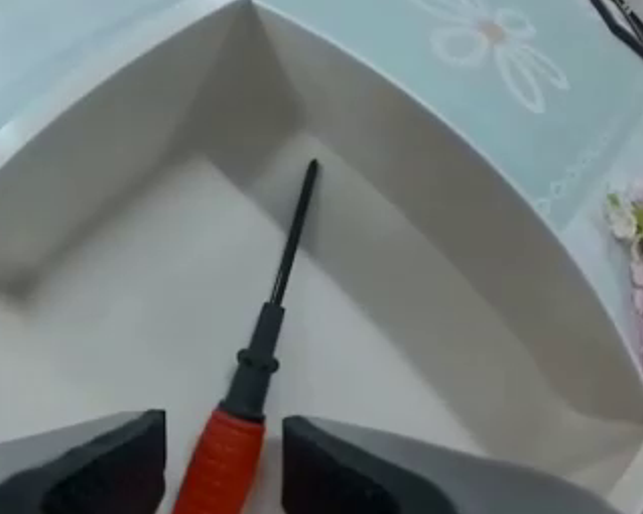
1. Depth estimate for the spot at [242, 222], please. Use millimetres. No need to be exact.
132
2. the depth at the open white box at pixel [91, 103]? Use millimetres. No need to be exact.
80
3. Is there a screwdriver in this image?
Yes
